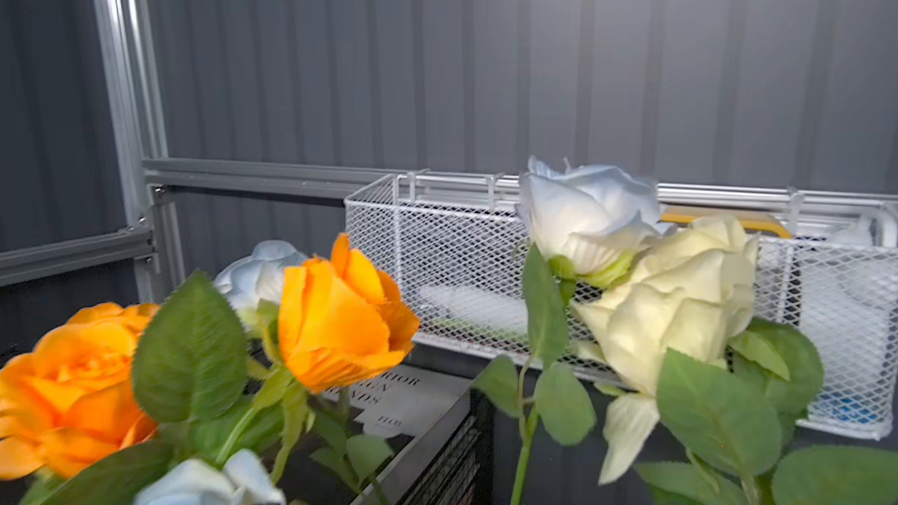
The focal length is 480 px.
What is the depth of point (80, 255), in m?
0.60
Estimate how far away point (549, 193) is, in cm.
22.5
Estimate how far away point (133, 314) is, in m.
0.24
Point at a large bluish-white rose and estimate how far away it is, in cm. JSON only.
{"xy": [587, 209], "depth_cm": 22.0}
